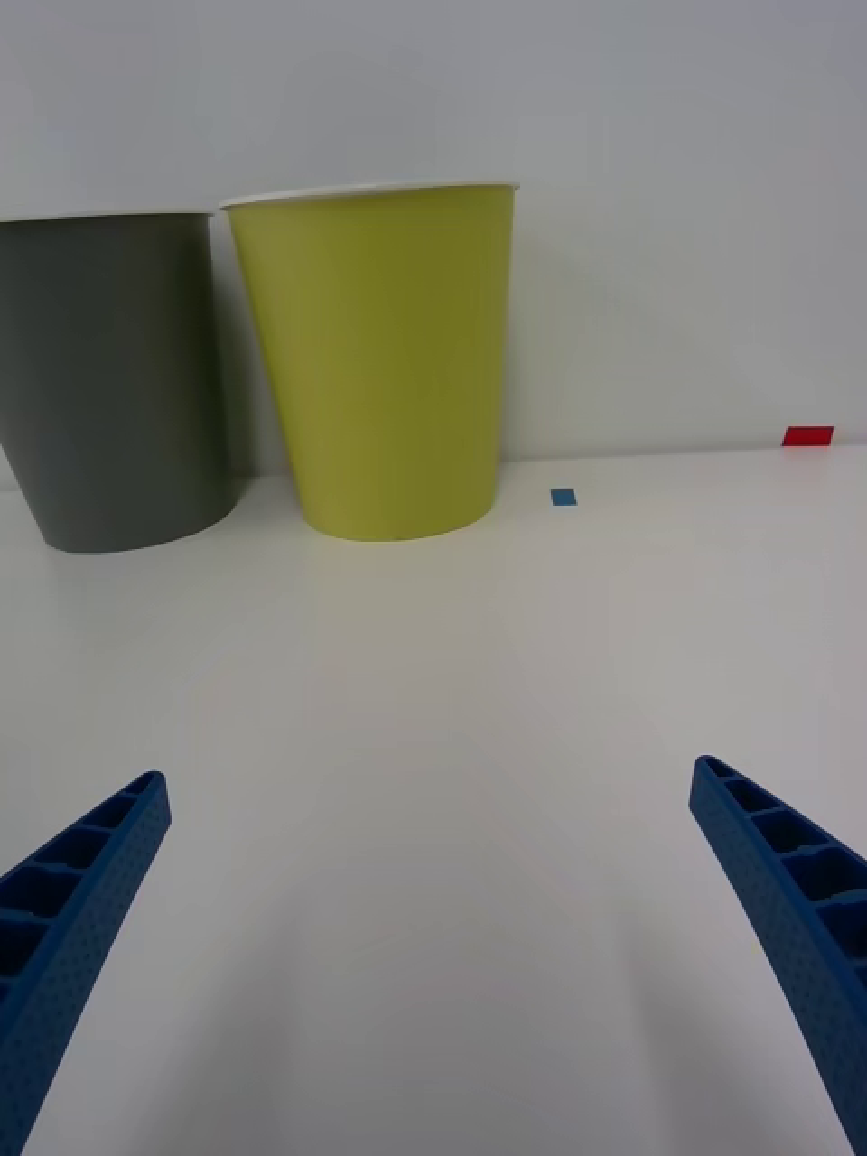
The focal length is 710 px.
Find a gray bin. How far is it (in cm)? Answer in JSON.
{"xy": [112, 403], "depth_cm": 49.2}
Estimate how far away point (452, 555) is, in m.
0.50
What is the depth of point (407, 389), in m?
0.47
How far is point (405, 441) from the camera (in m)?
0.49
